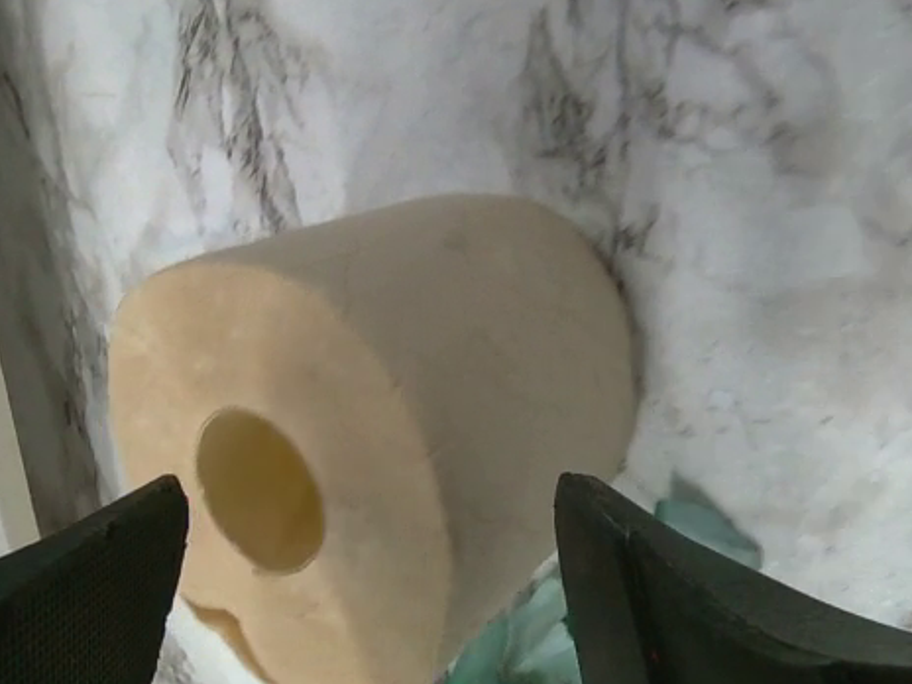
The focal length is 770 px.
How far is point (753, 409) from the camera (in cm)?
21.2
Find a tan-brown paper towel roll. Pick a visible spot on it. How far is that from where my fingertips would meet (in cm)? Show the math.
Where the fingertips would meet: at (370, 493), depth ~ 14.9 cm
Tan-brown paper towel roll: at (421, 368), depth ~ 15.0 cm
Forward = object depth - fingertip depth = 15.0 - 14.9 = 0.1 cm
Right of the fingertips ~ 1.0 cm
Down from the fingertips ~ -2.4 cm
Straight-line distance = sqrt(forward**2 + right**2 + down**2) = sqrt(0.1**2 + 1.0**2 + (-2.4)**2) = 2.6 cm
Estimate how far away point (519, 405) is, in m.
0.171
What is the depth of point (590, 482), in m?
0.137
